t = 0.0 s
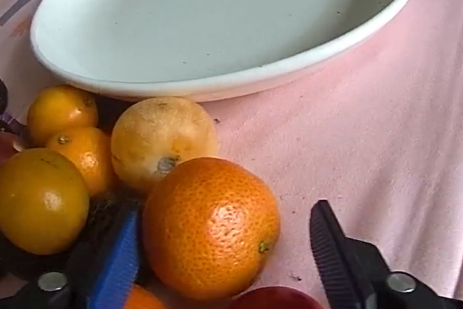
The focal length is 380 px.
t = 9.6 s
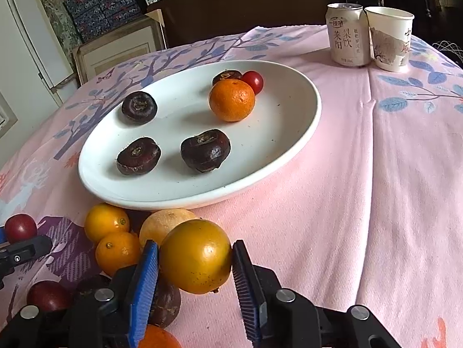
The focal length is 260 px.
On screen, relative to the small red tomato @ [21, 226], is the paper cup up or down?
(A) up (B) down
A
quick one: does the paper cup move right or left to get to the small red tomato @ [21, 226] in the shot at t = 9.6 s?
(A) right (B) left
B
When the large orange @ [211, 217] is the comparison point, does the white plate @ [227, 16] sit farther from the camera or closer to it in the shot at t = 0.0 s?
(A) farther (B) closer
A
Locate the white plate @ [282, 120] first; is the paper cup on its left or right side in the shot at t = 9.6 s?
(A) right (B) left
A
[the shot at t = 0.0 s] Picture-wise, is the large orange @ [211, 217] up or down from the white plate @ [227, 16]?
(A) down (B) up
A
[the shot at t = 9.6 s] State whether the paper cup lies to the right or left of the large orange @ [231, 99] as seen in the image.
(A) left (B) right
B
